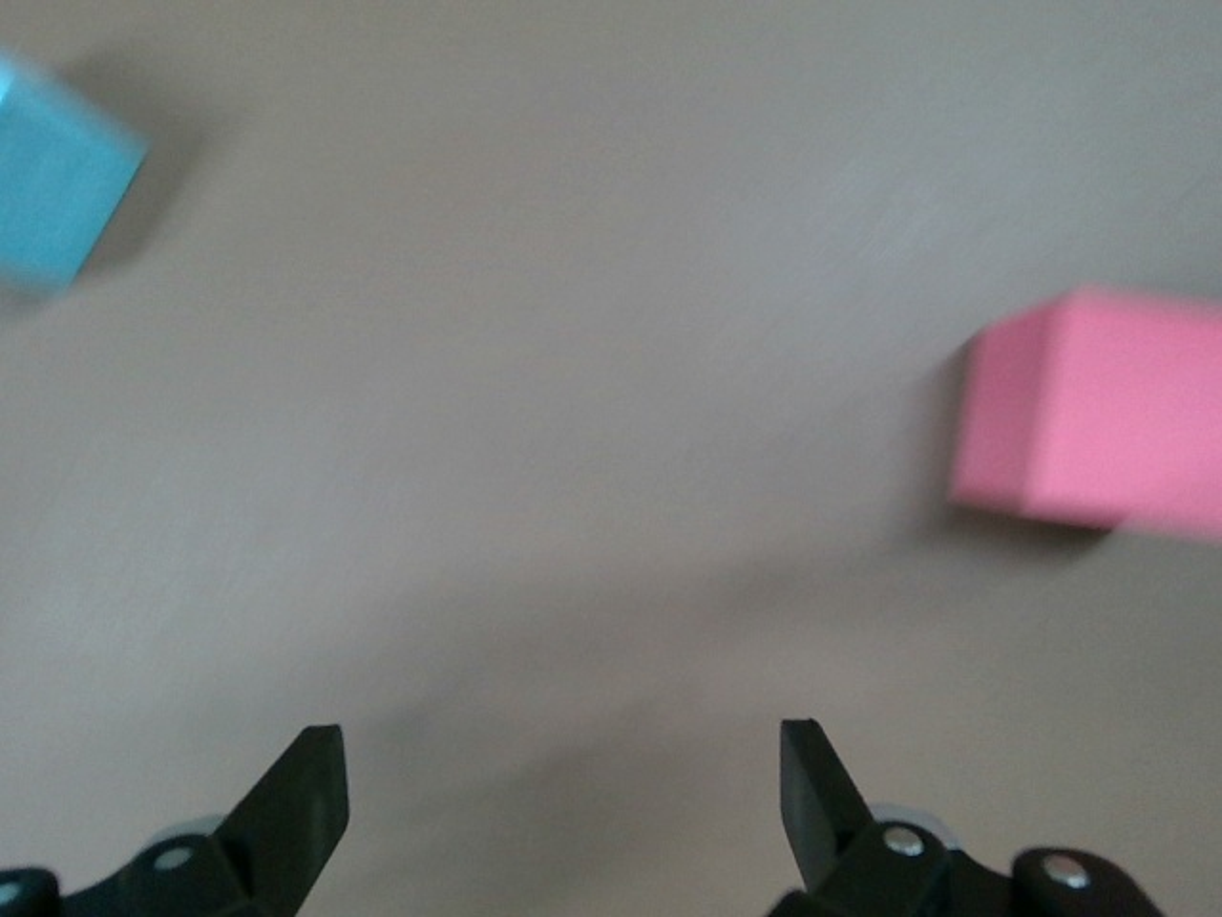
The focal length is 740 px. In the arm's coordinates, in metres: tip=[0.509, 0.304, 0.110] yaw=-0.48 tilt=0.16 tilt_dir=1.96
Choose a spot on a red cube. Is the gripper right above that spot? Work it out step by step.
Red cube: at (1089, 409)
Going straight down, the gripper lands at: (621, 620)
Gap right in the picture ≈ 0.132 m
Gap up in the picture ≈ 0.071 m
Picture right, in the arm's axes = (cos(yaw), sin(yaw)) = (cos(-0.48), sin(-0.48)) = (0.887, -0.462)
Picture up, in the arm's axes = (-sin(yaw), cos(yaw)) = (0.462, 0.887)
Move = gap right × picture right + gap up × picture up = 0.132 × (0.887, -0.462) + 0.071 × (0.462, 0.887) = (0.150, 0.002) m
Goal = tip + move = (0.509, 0.304) + (0.150, 0.002) = (0.659, 0.306) m
Length of the move = √(0.150² + 0.002²) = 0.150 m
Lined up (within 0.02 m)? 0.150 ≥ 0.02, so no
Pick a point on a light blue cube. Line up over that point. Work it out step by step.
Light blue cube: at (58, 172)
Going straight down, the gripper lands at: (621, 620)
Gap right in the picture ≈ -0.196 m
Gap up in the picture ≈ 0.165 m
Picture right, in the arm's axes = (cos(yaw), sin(yaw)) = (cos(-0.48), sin(-0.48)) = (0.887, -0.462)
Picture up, in the arm's axes = (-sin(yaw), cos(yaw)) = (0.462, 0.887)
Move = gap right × picture right + gap up × picture up = -0.196 × (0.887, -0.462) + 0.165 × (0.462, 0.887) = (-0.098, 0.237) m
Goal = tip + move = (0.509, 0.304) + (-0.098, 0.237) = (0.411, 0.541) m
Length of the move = √((-0.098)² + 0.237²) = 0.256 m
Lined up before the move (within 0.02 m)? 0.256 ≥ 0.02, so no
